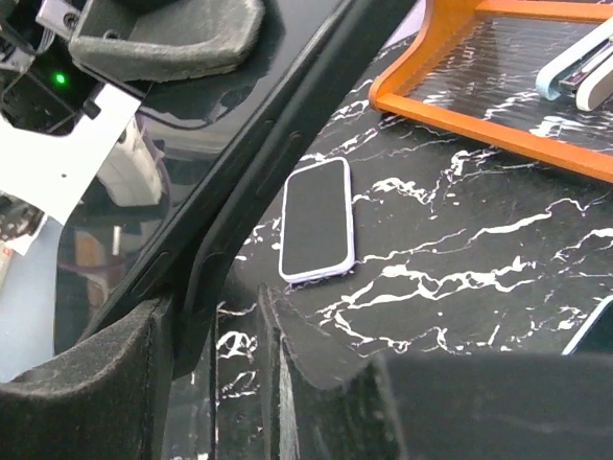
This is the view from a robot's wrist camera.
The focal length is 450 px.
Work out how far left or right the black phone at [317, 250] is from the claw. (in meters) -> 0.088 meters right
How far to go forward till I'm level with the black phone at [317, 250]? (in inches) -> 7.7 inches
